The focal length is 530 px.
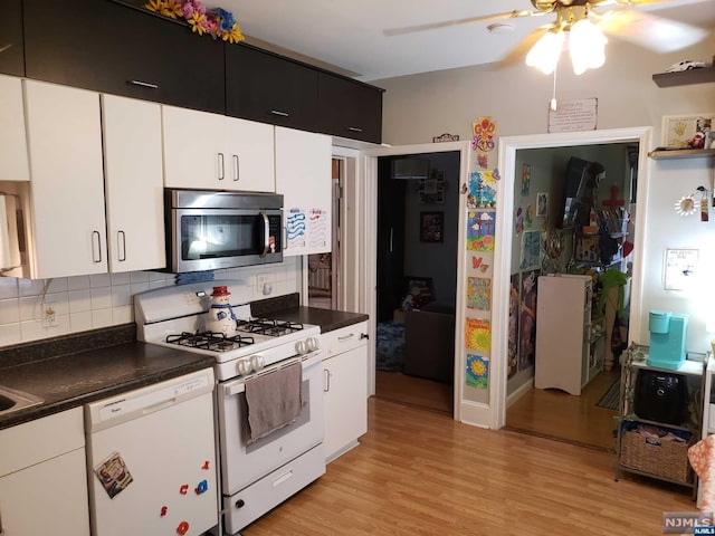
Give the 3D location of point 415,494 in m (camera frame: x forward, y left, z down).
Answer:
(3.00, -0.33, 1.28)

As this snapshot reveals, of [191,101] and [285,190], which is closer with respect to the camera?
[191,101]

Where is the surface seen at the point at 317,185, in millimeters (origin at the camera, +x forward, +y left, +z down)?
(3428, 257, -532)

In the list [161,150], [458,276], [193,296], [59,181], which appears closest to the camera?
[59,181]

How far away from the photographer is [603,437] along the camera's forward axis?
12.3 ft

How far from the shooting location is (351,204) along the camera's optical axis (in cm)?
431

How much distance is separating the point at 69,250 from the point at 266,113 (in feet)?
4.44

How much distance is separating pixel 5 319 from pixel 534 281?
396 cm

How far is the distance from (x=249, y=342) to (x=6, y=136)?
4.44 ft

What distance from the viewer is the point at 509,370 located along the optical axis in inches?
171

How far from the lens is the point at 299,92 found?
3.23 meters

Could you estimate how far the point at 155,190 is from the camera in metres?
2.47

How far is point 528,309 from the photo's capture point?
4.69 metres

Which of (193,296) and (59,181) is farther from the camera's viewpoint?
(193,296)

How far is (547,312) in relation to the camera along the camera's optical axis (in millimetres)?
4695

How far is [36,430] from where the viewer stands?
1817mm

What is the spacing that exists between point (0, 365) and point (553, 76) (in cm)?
346

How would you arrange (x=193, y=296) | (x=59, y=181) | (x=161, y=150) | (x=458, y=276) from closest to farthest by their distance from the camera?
(x=59, y=181) → (x=161, y=150) → (x=193, y=296) → (x=458, y=276)

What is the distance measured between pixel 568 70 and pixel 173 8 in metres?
2.40

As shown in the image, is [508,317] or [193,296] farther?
[508,317]

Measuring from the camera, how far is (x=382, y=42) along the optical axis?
3.26 m

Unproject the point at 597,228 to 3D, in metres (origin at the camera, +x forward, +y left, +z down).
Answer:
(5.41, -2.45, -0.41)

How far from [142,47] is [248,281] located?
1544 mm
